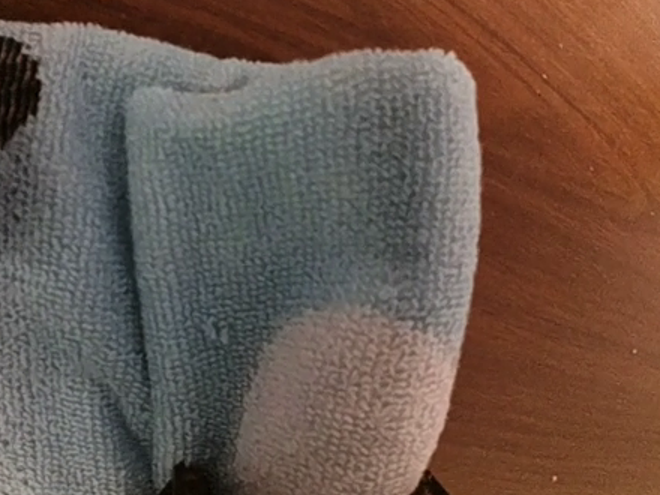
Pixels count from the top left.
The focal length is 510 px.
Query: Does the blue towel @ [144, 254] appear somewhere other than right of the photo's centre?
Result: Yes
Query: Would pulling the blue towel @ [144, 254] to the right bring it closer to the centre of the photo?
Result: Yes
